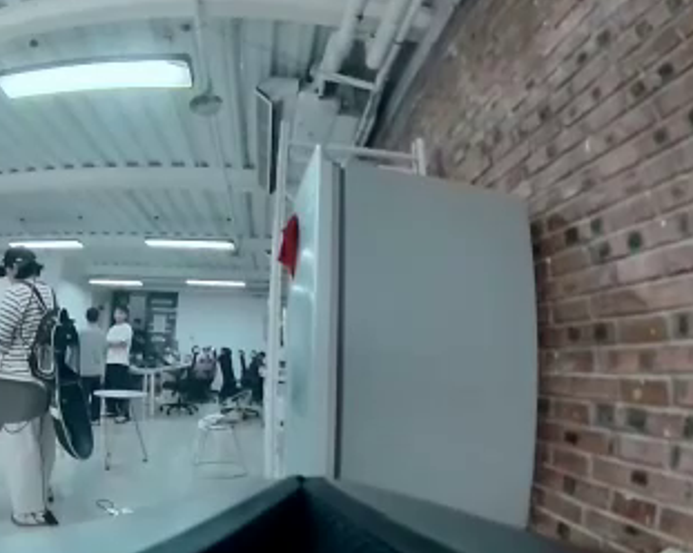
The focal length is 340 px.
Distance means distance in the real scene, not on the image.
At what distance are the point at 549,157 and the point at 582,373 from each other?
556mm

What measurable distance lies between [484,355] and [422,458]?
253 mm

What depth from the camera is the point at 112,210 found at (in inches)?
141.19

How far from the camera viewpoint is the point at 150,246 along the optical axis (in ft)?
12.830

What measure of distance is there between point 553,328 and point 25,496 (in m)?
2.546

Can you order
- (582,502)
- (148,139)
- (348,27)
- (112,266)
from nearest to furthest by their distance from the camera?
(582,502) → (348,27) → (148,139) → (112,266)

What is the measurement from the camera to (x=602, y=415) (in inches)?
23.54

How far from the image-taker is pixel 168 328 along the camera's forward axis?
374.0 centimetres

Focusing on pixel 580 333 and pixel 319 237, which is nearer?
pixel 319 237

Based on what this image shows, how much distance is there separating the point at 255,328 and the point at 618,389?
3.902 metres

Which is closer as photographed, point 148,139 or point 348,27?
point 348,27

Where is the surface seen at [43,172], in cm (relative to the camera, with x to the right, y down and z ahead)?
(-317.9, -119.3, 270.1)

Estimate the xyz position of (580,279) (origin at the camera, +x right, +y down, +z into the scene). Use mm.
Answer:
(550, -1, 714)

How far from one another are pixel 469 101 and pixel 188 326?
379.2cm

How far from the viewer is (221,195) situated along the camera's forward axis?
3.519 m

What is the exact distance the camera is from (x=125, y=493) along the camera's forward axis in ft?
5.949

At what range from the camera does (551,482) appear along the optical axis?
0.685 m

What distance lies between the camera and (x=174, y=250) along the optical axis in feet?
13.075

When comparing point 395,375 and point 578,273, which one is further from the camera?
point 578,273

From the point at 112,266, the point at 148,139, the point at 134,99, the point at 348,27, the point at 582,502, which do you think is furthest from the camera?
the point at 112,266

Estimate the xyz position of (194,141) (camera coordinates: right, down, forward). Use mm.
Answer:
(-1332, -1238, 2739)

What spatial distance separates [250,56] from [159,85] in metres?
0.647

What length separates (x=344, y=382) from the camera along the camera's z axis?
0.592 metres
